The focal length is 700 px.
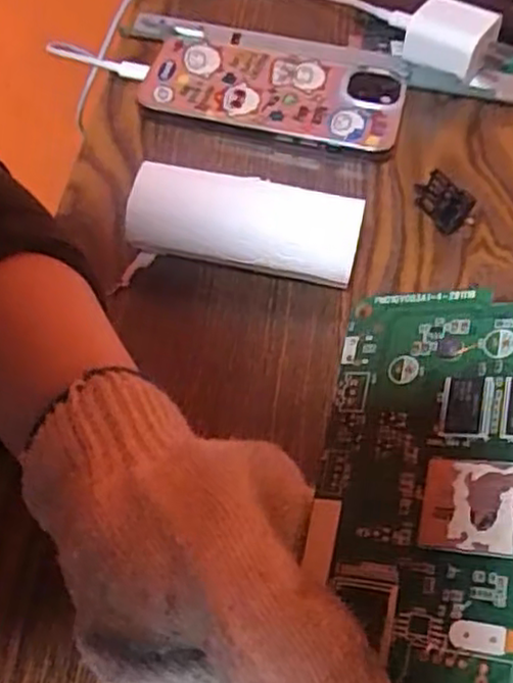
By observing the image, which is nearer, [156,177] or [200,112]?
[156,177]

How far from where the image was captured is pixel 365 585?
0.14m

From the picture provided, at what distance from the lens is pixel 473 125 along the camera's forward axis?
0.42 metres

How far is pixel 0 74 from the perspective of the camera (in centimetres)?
66.2

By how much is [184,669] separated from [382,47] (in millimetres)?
396

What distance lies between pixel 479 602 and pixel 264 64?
0.36 metres

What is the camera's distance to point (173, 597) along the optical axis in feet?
0.46

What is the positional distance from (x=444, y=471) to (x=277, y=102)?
310 mm

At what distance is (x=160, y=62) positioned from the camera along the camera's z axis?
0.43 metres

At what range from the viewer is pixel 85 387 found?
0.671 feet

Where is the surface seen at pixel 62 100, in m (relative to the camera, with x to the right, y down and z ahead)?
(-0.168, -0.205, 0.643)

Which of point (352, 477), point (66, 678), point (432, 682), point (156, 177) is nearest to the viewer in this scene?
point (432, 682)

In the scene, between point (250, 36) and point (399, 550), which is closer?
point (399, 550)

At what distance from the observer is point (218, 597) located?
13.3cm

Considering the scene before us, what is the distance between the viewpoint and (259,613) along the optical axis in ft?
0.42

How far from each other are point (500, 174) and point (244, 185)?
15.5cm

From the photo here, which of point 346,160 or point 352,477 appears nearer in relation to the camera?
point 352,477

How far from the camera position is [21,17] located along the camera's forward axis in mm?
612

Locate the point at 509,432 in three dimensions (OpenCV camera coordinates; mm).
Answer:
(53, 19, 145)

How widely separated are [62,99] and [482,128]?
0.38 metres

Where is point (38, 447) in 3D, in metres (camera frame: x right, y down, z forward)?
(-0.064, 0.032, 0.204)

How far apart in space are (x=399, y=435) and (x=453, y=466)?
1.5 centimetres

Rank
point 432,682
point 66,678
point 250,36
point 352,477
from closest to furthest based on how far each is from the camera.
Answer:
point 432,682 → point 352,477 → point 66,678 → point 250,36
